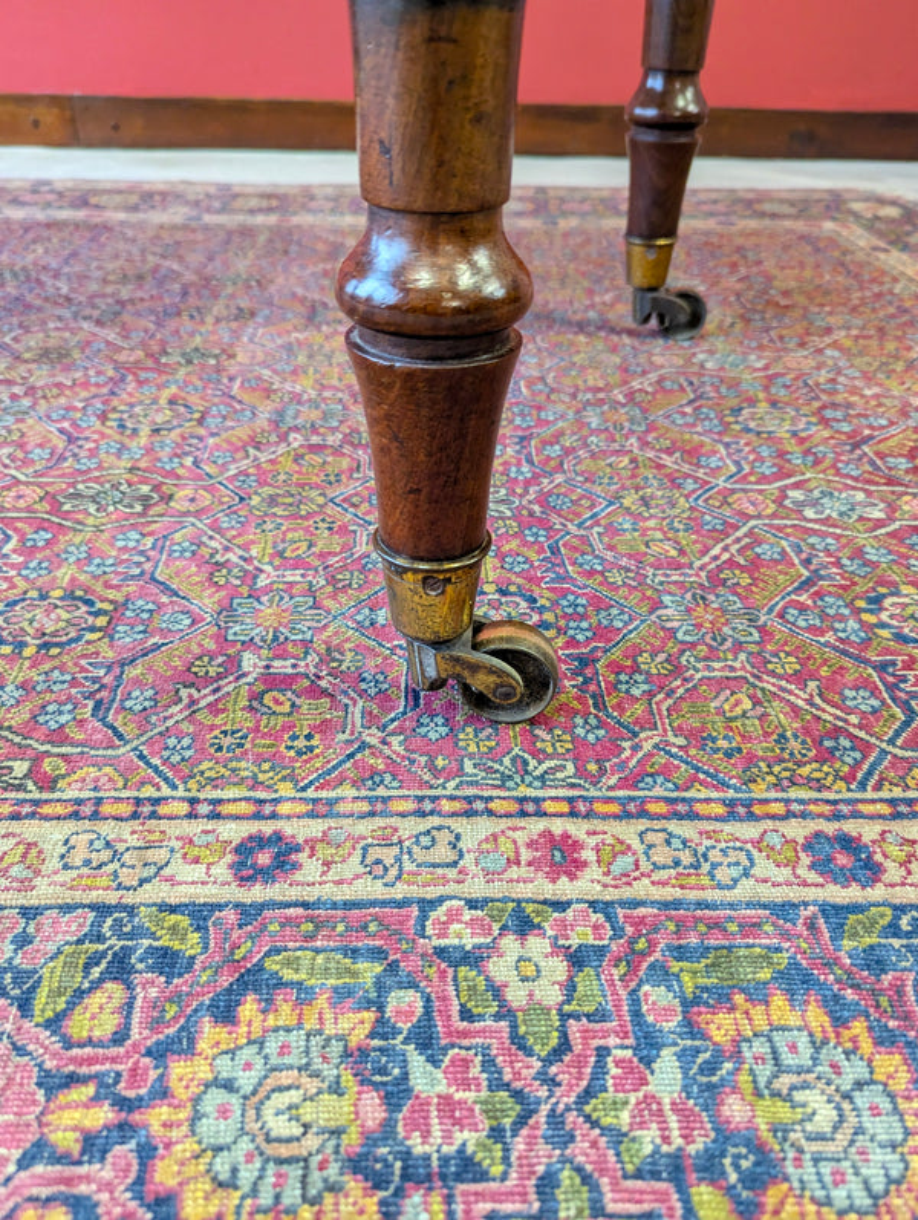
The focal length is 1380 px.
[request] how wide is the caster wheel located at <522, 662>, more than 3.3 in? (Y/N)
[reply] N
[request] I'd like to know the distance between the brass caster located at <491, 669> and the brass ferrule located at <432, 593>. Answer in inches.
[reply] about 1.9 in
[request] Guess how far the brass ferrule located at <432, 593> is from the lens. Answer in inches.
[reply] about 19.3 in
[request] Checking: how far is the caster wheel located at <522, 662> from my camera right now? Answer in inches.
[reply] about 21.2 in
